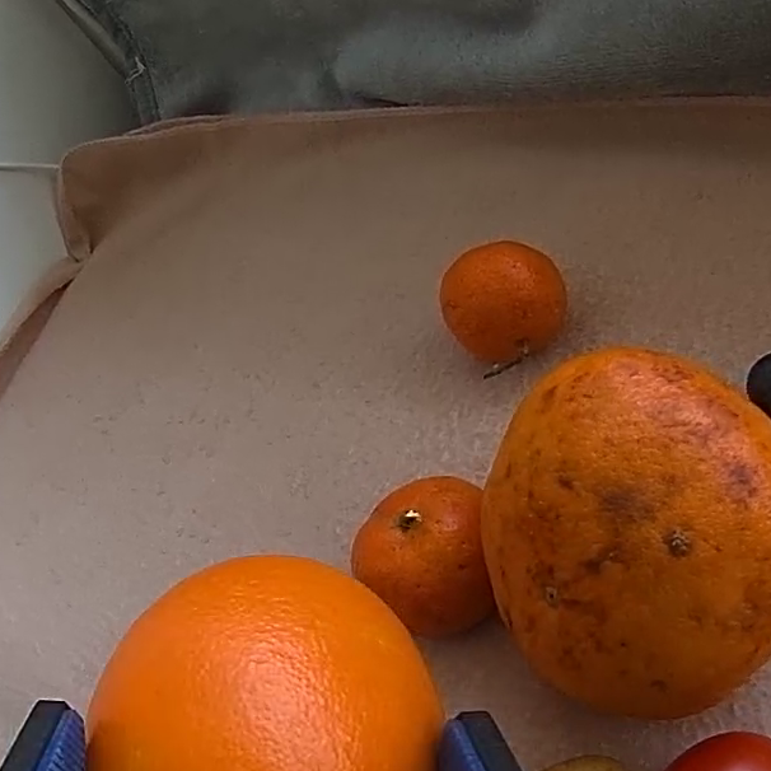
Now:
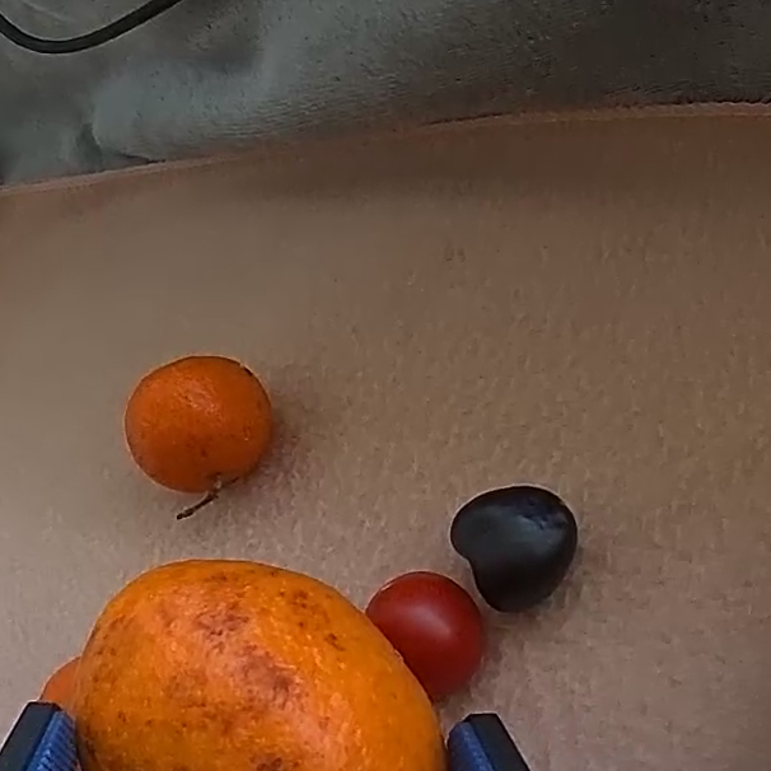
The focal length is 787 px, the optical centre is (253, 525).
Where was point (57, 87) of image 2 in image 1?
[306, 33]
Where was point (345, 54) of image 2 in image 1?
[621, 27]
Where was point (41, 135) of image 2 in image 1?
[277, 77]
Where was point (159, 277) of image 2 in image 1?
[418, 200]
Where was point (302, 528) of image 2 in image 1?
hidden
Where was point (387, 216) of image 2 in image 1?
[637, 166]
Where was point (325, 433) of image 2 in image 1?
[610, 320]
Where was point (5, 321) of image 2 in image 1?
[240, 233]
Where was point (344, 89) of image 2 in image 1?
[613, 57]
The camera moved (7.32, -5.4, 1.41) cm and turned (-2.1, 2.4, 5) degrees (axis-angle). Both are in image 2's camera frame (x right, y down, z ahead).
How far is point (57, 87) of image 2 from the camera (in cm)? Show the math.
Same point in image 1: (306, 33)
Lens distortion: too large to triangulate
Estimated depth ≈ 27.8 cm
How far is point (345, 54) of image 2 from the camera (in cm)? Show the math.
Same point in image 1: (621, 27)
Lens distortion: too large to triangulate
Estimated depth ≈ 18.4 cm
